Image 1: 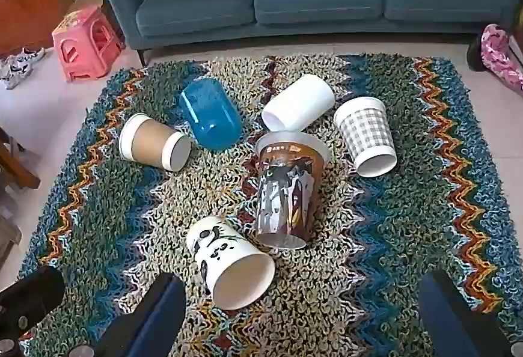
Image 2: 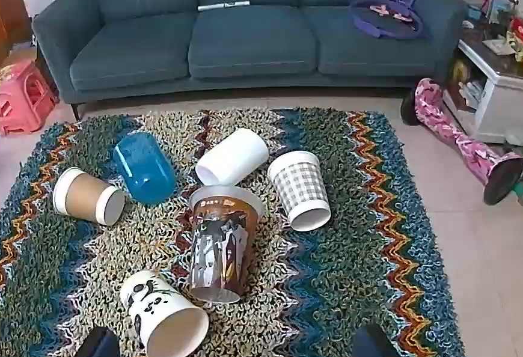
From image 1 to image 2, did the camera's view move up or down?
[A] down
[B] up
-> B
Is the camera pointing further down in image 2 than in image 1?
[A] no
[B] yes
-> A
